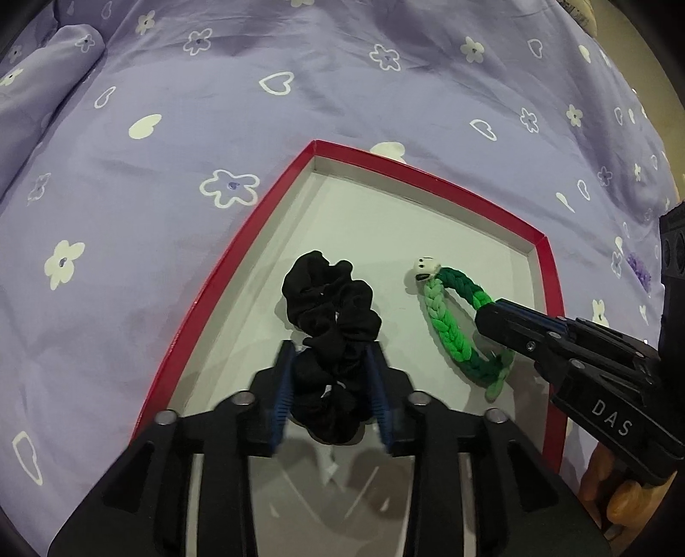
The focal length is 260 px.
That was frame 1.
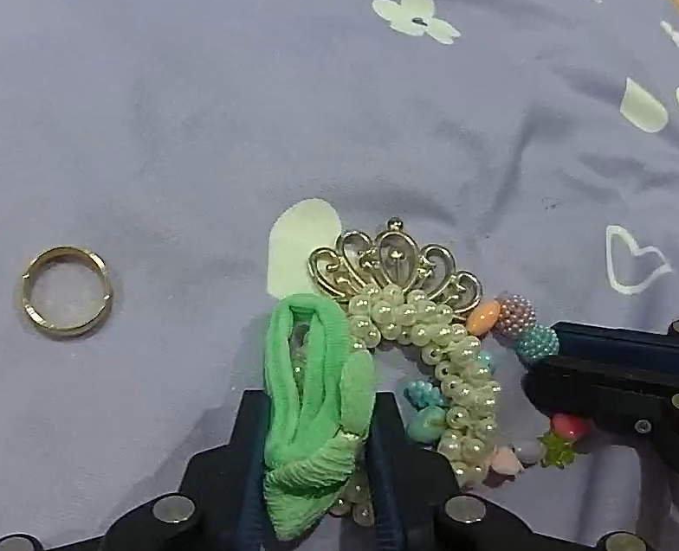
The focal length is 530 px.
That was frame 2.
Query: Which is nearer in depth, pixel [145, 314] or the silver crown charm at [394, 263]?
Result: pixel [145, 314]
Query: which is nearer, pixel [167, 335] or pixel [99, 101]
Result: pixel [167, 335]
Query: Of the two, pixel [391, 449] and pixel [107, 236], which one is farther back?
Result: pixel [107, 236]
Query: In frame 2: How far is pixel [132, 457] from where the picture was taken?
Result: 11.1 centimetres
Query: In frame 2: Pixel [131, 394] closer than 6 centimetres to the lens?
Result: no
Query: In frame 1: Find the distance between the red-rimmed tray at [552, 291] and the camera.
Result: 14.7 centimetres
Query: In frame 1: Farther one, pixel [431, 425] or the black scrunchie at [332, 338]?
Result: the black scrunchie at [332, 338]
